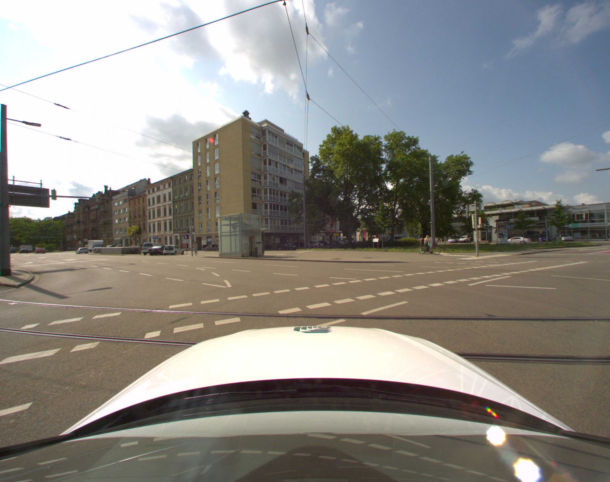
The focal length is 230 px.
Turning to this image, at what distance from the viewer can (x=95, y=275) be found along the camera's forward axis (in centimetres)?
1290

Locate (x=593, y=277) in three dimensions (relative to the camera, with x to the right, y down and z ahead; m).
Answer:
(9.37, 1.22, 7.52)

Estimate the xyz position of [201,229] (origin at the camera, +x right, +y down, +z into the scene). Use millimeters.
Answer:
(-22179, -2024, 46941)

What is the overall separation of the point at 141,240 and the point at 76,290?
6691 centimetres

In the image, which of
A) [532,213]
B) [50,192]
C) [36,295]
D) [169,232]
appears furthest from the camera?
[532,213]

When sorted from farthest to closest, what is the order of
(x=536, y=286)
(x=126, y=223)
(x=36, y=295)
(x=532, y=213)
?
(x=126, y=223)
(x=532, y=213)
(x=36, y=295)
(x=536, y=286)

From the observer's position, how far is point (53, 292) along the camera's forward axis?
27.2 ft

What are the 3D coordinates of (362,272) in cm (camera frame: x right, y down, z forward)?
(235, 144, 1017)

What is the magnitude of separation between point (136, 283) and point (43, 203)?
17.6 meters

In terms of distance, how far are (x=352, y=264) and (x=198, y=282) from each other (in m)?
8.50

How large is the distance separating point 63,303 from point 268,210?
36.8 m

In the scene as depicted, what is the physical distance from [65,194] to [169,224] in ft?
123

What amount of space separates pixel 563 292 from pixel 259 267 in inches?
477

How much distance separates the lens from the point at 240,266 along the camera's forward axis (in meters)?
14.2

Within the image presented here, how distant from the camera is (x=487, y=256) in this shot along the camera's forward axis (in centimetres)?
1849

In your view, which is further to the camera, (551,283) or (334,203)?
(334,203)

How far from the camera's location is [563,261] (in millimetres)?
12645

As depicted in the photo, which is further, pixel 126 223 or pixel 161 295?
pixel 126 223

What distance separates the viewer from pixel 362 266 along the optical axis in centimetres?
1260

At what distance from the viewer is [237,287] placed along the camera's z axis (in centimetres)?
767

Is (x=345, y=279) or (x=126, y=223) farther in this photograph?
(x=126, y=223)

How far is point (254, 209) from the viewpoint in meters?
44.5

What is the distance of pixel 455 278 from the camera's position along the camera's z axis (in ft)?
26.3
